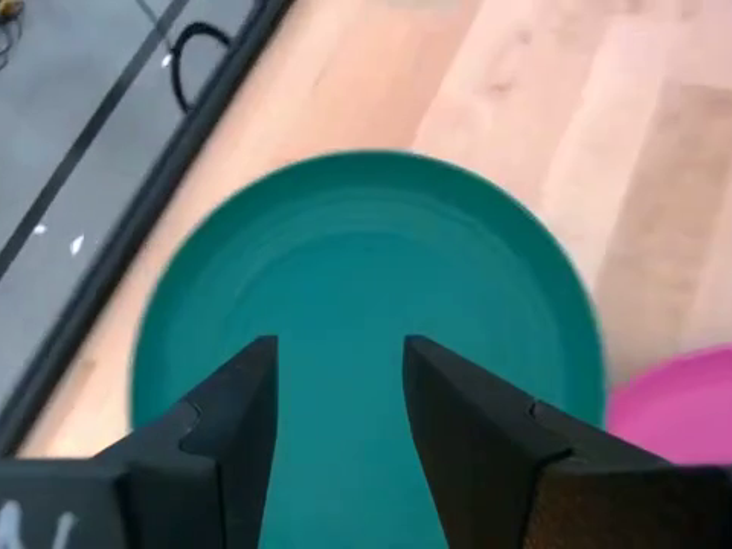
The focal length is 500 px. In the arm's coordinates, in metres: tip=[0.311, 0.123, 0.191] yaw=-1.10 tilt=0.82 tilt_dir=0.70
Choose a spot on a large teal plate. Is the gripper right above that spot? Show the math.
Large teal plate: pixel (374, 249)
Spot straight below the gripper: (391, 453)
Error right in the image ≈ -0.001 m
Error up in the image ≈ 0.122 m
Image right, in the arm's axes = (cos(yaw), sin(yaw)) = (cos(-1.10), sin(-1.10)) = (0.454, -0.891)
Image up, in the arm's axes = (-sin(yaw), cos(yaw)) = (0.891, 0.454)
Move = error right * image right + error up * image up = -0.001 * (0.454, -0.891) + 0.122 * (0.891, 0.454) = (0.108, 0.056) m
Target = tip + move = (0.311, 0.123) + (0.108, 0.056) = (0.419, 0.179) m
Distance to move = sqrt(0.108^2 + 0.056^2) = 0.122 m
Lined up (within 0.02 m)? 0.122 >= 0.02, so no
